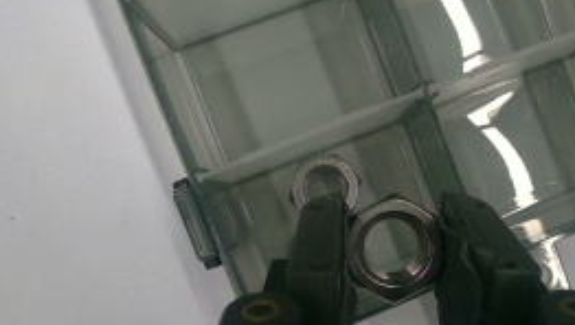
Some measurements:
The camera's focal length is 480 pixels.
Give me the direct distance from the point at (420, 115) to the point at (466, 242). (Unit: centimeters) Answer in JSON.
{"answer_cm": 6.4}
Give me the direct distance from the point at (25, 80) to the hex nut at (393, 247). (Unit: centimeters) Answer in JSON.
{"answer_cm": 13.3}
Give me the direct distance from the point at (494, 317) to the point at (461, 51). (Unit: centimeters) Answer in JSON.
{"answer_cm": 11.7}
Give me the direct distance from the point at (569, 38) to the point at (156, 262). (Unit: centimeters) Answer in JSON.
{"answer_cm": 14.1}
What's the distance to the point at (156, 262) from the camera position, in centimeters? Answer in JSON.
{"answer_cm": 16.3}
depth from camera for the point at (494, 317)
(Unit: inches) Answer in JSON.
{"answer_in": 2.6}
